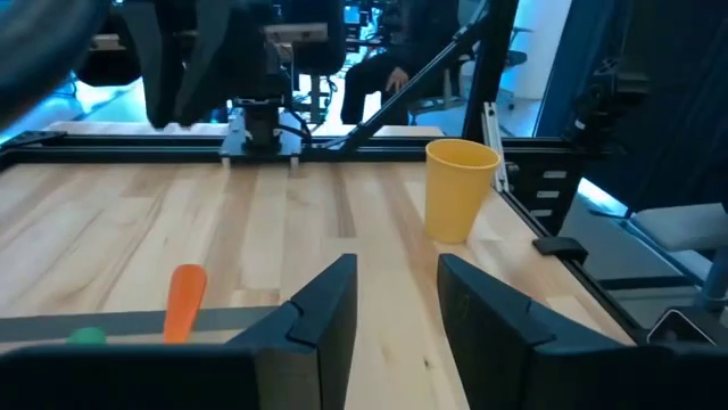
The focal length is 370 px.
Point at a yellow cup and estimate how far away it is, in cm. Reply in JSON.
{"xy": [473, 171], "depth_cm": 37.9}
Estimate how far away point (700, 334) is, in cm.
27.1
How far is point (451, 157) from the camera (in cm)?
43.9
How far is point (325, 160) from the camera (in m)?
0.62
